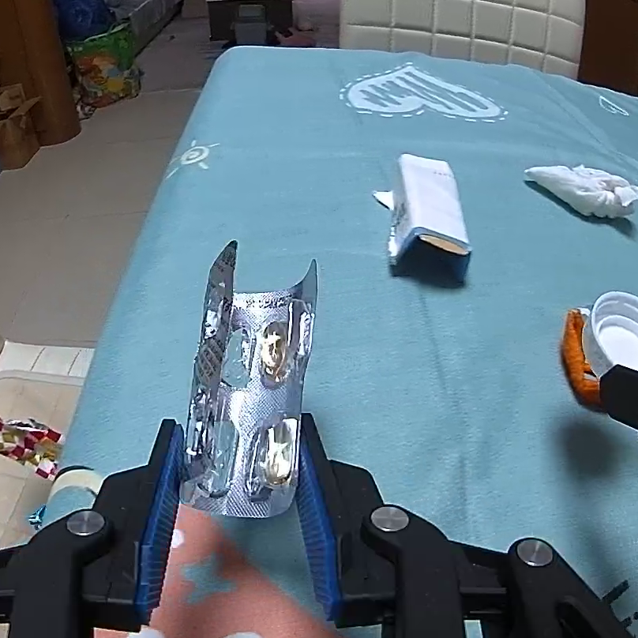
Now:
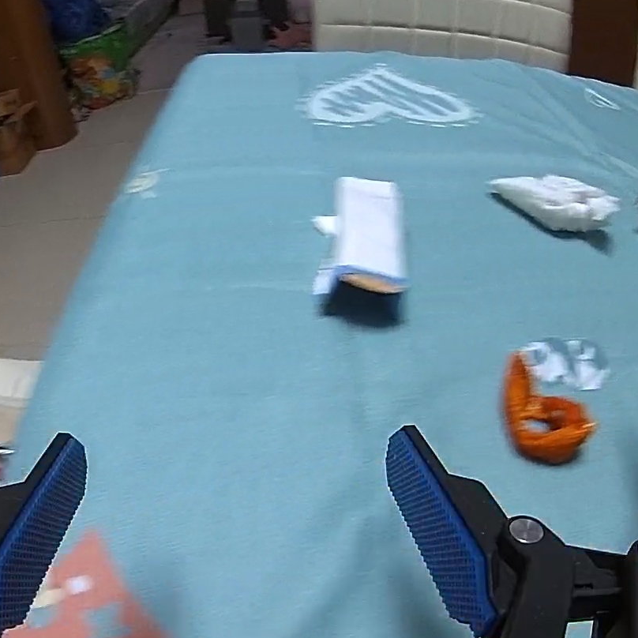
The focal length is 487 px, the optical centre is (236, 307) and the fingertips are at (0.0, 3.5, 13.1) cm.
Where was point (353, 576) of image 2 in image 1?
[453, 510]
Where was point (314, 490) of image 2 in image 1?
[407, 433]
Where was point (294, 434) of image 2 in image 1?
[381, 382]
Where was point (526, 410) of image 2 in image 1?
[583, 363]
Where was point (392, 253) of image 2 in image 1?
[455, 221]
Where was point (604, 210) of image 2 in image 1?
[630, 197]
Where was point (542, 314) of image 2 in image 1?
[584, 286]
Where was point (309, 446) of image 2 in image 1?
[397, 392]
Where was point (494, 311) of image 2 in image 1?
[541, 281]
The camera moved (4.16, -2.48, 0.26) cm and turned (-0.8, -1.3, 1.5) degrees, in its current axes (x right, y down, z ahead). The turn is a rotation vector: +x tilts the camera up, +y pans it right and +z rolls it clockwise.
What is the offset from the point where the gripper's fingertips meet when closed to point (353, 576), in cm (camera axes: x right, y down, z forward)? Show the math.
In image 1: (453, 510)
Lens distortion: too large to triangulate
Depth ≈ 14.7 cm
Right of the camera ≈ 4.0 cm
Down from the camera ≈ 9.3 cm
Offset = (right, down, depth) - fingertips = (4.0, 9.3, 14.7) - (0.0, 3.5, 13.1) = (4.0, 5.8, 1.6) cm
Between the fingers? no
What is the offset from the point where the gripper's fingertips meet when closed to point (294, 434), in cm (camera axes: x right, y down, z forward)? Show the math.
In image 1: (381, 382)
Lens distortion: small
With the camera's turn undone = (381, 382) rotated by (0.8, 1.3, -1.5) degrees = (395, 372)
Parallax in x = 395 - 294 = 101 px
Pixels from centre = 395 - 236 = 159 px
Depth = (focal length * move right - pixels from centre * move ahead) / parallax = (487 * 4.16 - 159 * 0.26) / 101 = (2025.92 - 41.34) / 101 = 1984.58 / 101 = 19.6 cm
Right of the camera ≈ 2.4 cm
Down from the camera ≈ 5.3 cm
Offset = (right, down, depth) - fingertips = (2.4, 5.3, 19.6) - (0.0, 3.5, 13.1) = (2.4, 1.8, 6.5) cm
Between the fingers? no
